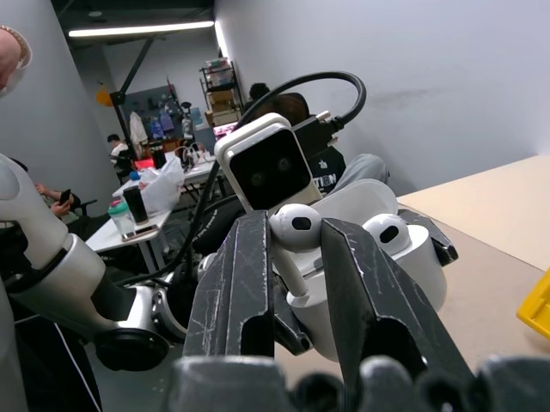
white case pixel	422,267
